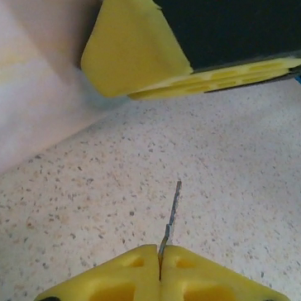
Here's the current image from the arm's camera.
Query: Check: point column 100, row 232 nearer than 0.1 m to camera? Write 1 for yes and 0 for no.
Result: 0
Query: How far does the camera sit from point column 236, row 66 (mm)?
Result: 81 mm
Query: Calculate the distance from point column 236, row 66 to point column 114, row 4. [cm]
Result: 3.9 cm
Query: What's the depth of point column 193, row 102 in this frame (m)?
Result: 0.372 m
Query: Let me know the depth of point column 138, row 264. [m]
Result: 0.082 m
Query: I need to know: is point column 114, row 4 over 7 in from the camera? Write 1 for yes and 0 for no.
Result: 0
